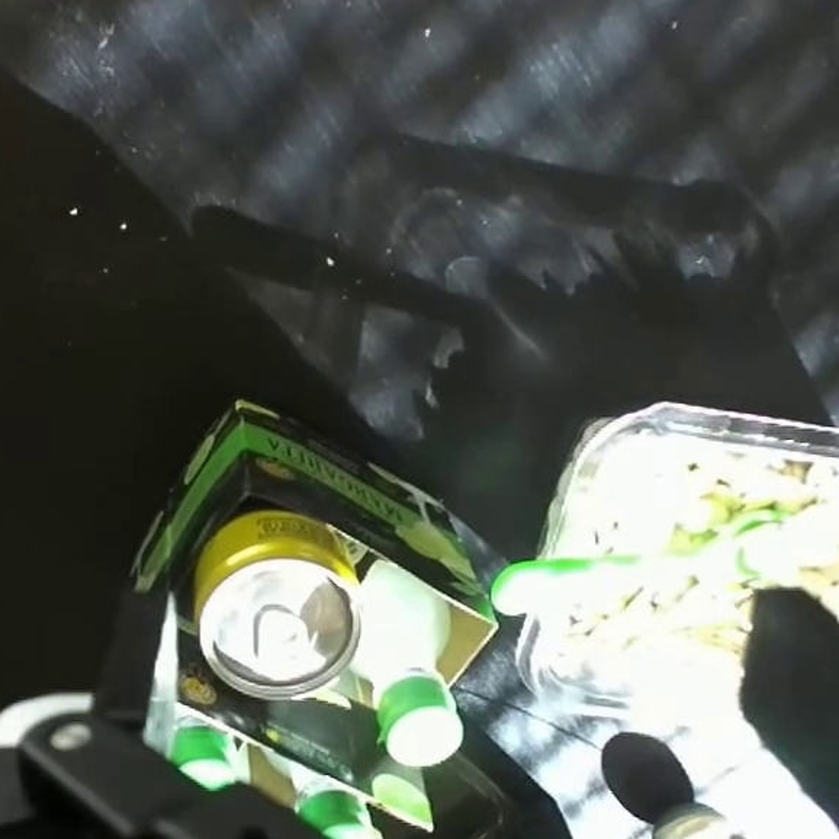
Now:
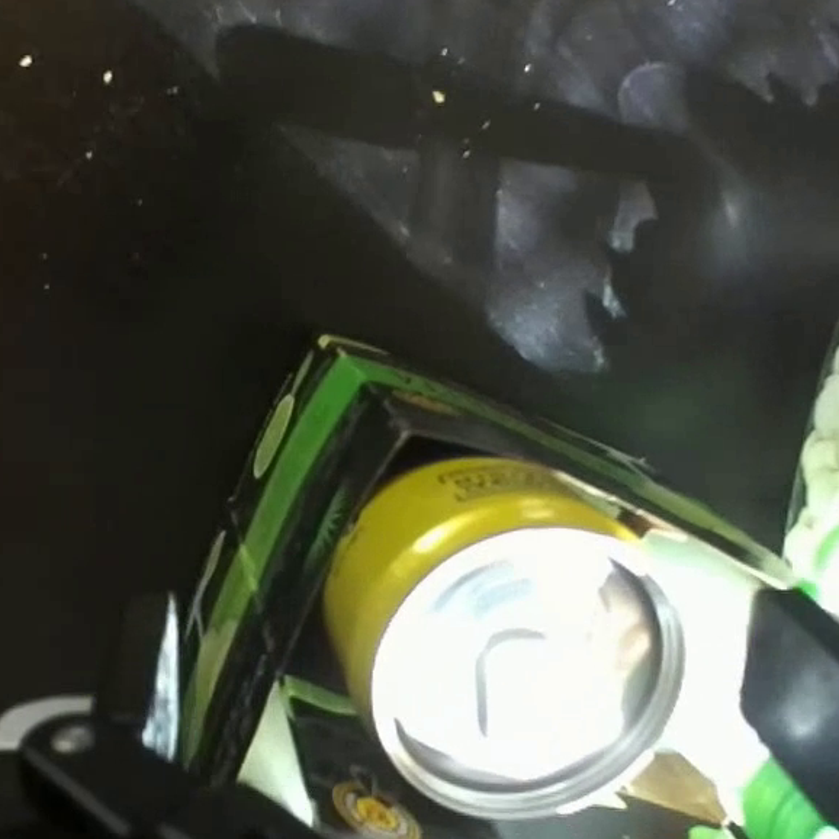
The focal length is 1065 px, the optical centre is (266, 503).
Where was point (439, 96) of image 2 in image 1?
[330, 261]
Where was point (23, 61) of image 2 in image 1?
[72, 211]
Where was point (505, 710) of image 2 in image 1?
[266, 644]
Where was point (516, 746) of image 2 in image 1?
[270, 663]
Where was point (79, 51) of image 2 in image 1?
[107, 209]
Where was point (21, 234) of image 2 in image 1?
[57, 313]
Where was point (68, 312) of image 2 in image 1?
[82, 363]
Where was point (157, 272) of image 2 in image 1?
[140, 345]
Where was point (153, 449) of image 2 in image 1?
[126, 453]
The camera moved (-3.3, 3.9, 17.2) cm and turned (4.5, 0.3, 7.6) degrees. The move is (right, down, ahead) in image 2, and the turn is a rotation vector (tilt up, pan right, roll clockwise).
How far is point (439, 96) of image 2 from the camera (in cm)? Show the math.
Match in image 1: (330, 261)
Lens distortion: small
Without the rotation = (330, 261) rotated by (-4.5, -0.3, -7.6) degrees = (297, 342)
Parallax in y = 342 − 96 = 246 px
Pixels from centre = 342 − 503 = -161 px
Depth = (focal length × move down − pixels from centre × move ahead) ÷ parallax = (1065 × 3.9 − (-161) × 17.2) ÷ 246 = (4153.5 − (-2769.2)) ÷ 246 = 6922.7 ÷ 246 = 28.1 cm
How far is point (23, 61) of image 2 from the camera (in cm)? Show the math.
Match in image 1: (72, 211)
Lens distortion: small
Without the rotation = (72, 211) rotated by (-4.5, -0.3, -7.6) degrees = (39, 327)
Parallax in y = 327 − 61 = 266 px
Pixels from centre = 327 − 503 = -176 px
Depth = (focal length × move down − pixels from centre × move ahead) ÷ parallax = (1065 × 3.9 − (-176) × 17.2) ÷ 266 = (4153.5 − (-3027.2)) ÷ 266 = 7180.7 ÷ 266 = 27.0 cm
